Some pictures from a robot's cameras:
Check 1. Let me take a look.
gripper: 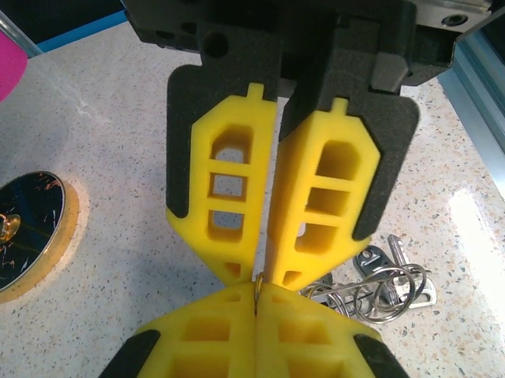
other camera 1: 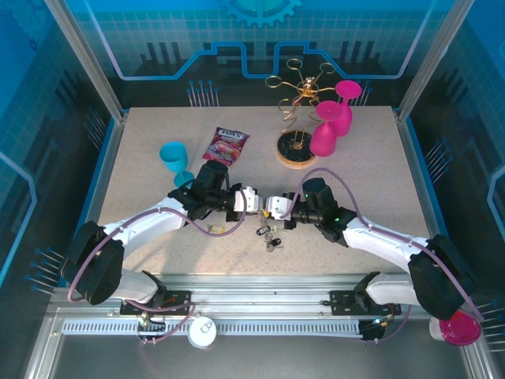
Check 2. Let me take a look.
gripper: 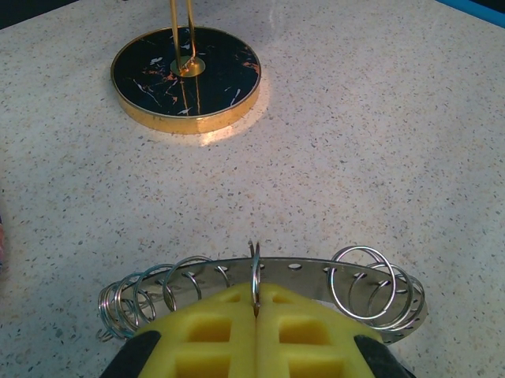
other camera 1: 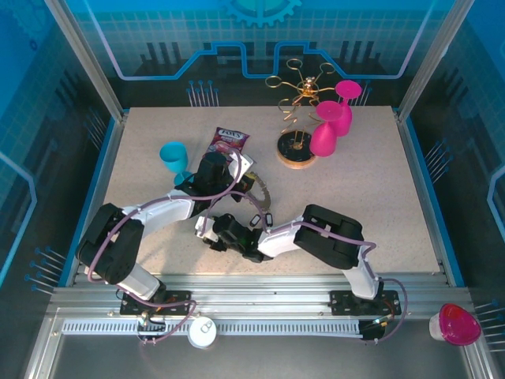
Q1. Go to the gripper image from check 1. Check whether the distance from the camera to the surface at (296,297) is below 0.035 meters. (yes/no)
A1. No

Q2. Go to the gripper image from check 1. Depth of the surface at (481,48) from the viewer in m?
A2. The surface at (481,48) sits about 0.291 meters away.

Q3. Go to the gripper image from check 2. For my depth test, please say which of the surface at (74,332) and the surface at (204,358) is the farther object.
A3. The surface at (74,332), it's more distant.

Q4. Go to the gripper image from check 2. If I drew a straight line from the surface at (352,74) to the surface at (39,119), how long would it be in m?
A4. Roughly 0.340 meters in a straight line.

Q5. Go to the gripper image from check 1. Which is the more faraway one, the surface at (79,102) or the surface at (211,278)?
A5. The surface at (79,102) sits farther back.

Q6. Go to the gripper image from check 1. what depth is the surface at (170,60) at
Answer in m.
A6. The depth is 0.445 meters.

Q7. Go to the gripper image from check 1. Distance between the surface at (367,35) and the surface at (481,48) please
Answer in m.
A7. ~0.311 meters

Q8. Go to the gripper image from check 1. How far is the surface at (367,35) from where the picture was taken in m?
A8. It's 0.069 meters away.

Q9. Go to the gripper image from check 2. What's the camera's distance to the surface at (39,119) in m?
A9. Close to 0.294 meters.

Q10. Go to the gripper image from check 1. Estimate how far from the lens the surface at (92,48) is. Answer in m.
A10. Estimated at 0.545 meters.

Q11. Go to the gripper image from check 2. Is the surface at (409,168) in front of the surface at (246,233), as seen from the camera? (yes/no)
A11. No

